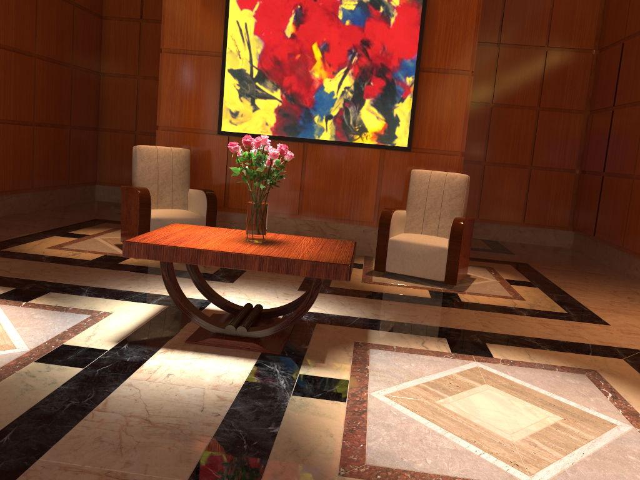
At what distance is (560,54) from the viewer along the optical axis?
24.4 feet

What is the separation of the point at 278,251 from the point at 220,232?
23.2 inches

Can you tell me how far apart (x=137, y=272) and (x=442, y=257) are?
2.49m

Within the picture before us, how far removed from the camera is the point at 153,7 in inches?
311

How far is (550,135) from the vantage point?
24.8ft

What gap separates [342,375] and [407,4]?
400 centimetres

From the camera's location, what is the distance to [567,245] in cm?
776

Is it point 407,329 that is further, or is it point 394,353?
point 407,329

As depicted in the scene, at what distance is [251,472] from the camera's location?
184 centimetres

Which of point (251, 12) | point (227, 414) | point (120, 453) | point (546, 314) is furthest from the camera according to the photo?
point (251, 12)

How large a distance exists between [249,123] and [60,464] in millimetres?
4287

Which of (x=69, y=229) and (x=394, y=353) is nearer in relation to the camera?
(x=394, y=353)

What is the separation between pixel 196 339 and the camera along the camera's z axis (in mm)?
2971

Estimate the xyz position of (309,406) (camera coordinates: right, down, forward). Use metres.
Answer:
(-0.04, 0.80, 2.35)

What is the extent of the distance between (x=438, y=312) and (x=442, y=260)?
820mm

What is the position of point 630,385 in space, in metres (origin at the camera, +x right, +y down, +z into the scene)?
(1.62, 0.88, 2.89)

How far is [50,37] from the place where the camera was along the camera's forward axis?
269 inches

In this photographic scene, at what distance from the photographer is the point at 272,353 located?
2900 mm

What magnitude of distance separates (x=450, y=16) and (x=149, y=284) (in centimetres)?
380

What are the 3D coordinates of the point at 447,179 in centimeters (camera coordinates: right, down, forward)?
(117, -36, 509)

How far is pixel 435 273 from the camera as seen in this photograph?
15.5 ft

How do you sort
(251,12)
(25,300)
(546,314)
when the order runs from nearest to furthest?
(25,300)
(546,314)
(251,12)

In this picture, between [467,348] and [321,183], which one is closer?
[467,348]
